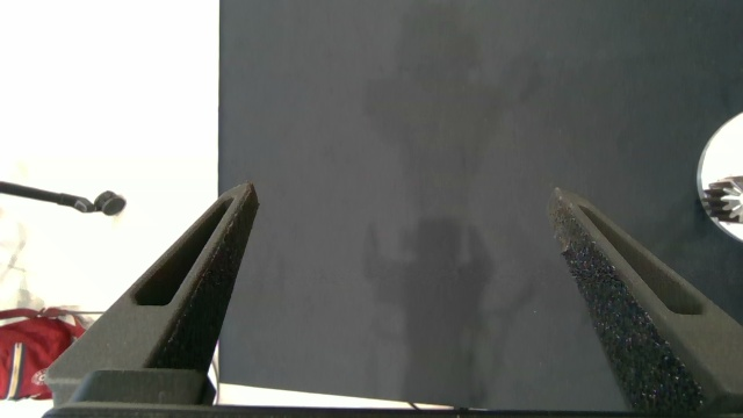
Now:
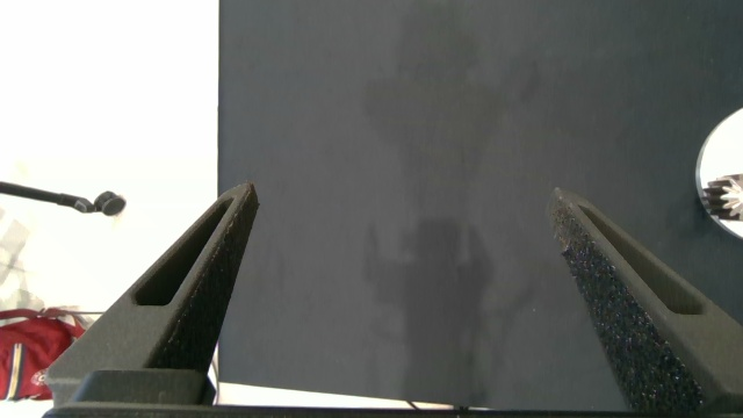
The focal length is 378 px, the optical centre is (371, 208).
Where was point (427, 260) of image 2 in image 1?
[428, 261]
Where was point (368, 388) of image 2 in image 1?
[369, 388]
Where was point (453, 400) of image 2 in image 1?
[453, 400]
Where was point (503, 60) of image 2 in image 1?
[504, 61]
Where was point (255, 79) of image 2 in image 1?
[256, 79]
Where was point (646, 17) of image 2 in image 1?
[647, 18]
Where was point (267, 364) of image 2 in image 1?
[267, 364]
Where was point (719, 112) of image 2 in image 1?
[721, 113]
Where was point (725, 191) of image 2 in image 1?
[725, 192]
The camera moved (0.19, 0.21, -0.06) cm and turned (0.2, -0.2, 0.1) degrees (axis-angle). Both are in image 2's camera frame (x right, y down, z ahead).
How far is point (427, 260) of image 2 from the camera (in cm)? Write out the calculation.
Same point in image 1: (428, 261)
Lens distortion: small
Corrected for the turn = (428, 261) rotated by (-0.2, 0.2, -0.1) degrees = (429, 262)
Disparity in x = 429 - 427 = 2 px, too small to triangulate
Estimated depth ~ 40.8 cm
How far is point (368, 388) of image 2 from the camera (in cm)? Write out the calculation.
Same point in image 1: (369, 388)
Lens distortion: small
Corrected for the turn = (369, 388) rotated by (-0.2, 0.2, -0.1) degrees = (371, 390)
Disparity in x = 371 - 368 = 3 px, too small to triangulate
Estimated depth ~ 41.8 cm
